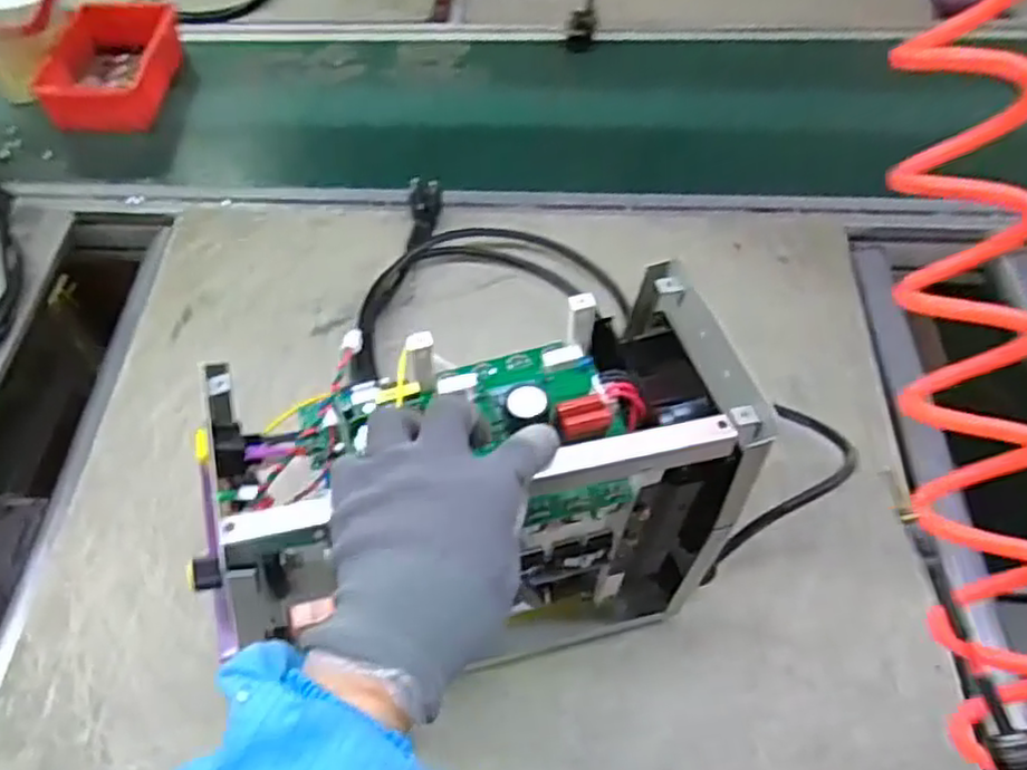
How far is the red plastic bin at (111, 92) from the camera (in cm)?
94.9
